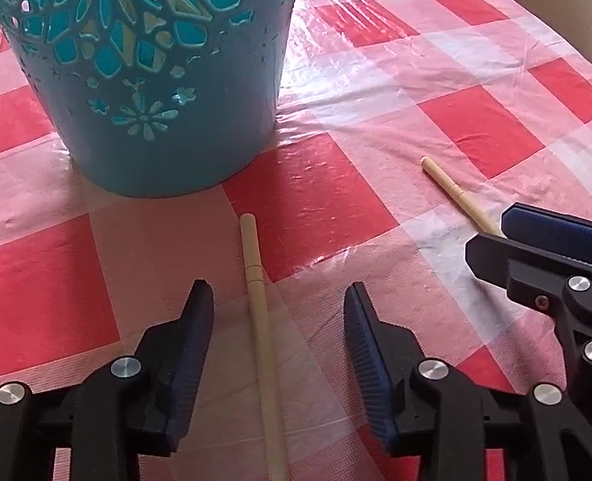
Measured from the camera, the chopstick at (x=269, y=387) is 11.9 cm away.
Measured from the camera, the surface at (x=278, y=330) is 12.9 cm away.
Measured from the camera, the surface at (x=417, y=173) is 16.8 cm away.
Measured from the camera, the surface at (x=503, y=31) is 24.8 cm away.
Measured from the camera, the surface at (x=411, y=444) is 7.0 cm away.
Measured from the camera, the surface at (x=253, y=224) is 14.9 cm away.
